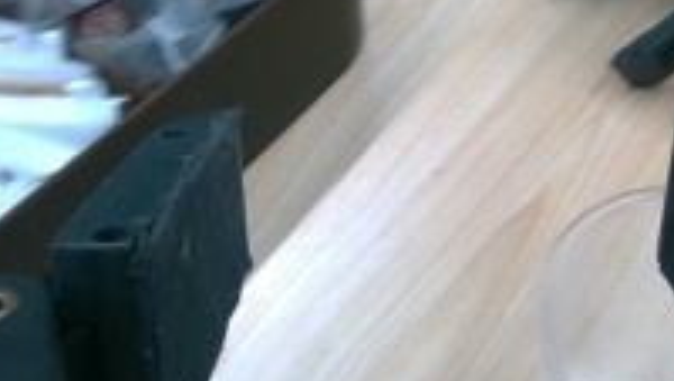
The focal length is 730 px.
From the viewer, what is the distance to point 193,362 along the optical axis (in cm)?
8.9

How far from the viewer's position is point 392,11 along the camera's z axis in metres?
0.337

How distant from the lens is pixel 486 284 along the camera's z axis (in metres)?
0.248

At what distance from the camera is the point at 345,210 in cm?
27.1

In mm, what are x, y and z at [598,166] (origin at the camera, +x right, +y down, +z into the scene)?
(102, -9, 276)

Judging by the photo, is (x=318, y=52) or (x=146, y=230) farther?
(x=318, y=52)

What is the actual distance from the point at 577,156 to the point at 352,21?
106mm

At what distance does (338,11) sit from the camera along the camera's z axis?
11.20 inches

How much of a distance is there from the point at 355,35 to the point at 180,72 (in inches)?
3.98

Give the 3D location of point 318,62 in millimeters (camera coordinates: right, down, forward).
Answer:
(-7, -51, 292)

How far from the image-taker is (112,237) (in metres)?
0.079

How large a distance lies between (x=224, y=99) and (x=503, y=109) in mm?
115

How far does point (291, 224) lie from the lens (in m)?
0.269

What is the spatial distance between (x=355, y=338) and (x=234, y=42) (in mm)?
104

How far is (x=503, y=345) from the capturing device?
0.767ft

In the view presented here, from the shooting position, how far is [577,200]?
267 millimetres

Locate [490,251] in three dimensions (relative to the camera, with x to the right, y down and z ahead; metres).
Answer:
(0.055, 0.021, 0.256)

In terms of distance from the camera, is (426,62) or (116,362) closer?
(116,362)

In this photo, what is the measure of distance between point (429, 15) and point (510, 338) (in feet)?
0.536

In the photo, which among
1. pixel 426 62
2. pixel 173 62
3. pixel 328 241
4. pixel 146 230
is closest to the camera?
pixel 146 230

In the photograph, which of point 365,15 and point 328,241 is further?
point 365,15

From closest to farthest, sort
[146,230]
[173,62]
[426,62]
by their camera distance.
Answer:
[146,230] < [173,62] < [426,62]

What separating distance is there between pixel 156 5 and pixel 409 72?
0.108 metres
